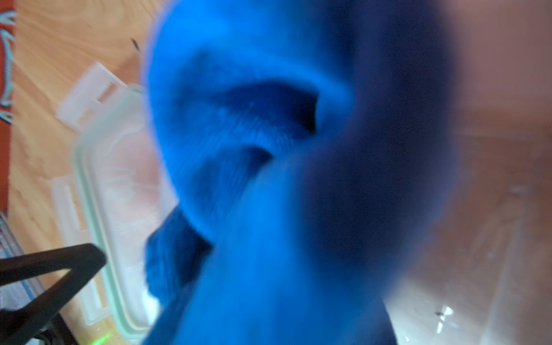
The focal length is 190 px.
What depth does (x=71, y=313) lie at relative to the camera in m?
0.262

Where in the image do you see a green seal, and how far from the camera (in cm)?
(88, 195), 20.9 cm

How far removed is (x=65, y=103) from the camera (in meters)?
0.219

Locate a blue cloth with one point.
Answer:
(253, 150)

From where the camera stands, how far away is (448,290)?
0.279 ft

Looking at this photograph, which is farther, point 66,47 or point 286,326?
point 66,47

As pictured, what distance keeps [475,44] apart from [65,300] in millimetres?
222

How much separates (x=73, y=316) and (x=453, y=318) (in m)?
0.406

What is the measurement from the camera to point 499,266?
0.254ft

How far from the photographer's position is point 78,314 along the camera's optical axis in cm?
25.2

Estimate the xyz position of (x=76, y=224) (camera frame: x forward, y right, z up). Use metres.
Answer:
(0.232, -0.233, -0.063)

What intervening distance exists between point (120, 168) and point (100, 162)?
1.41 inches

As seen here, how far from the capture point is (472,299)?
3.23 inches

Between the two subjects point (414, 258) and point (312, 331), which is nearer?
point (312, 331)

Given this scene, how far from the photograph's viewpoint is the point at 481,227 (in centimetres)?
7.9

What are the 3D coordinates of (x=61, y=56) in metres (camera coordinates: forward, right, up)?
(0.214, -0.231, 0.115)

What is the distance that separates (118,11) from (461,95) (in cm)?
24.5

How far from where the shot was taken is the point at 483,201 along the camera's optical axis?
78 mm
